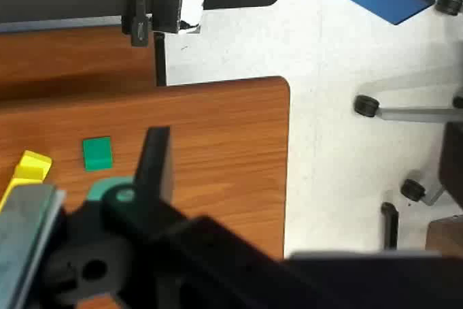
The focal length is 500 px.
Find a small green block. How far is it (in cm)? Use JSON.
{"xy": [96, 146], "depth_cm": 55.1}
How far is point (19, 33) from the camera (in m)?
1.16
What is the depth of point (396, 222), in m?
1.56
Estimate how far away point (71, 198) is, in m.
0.56
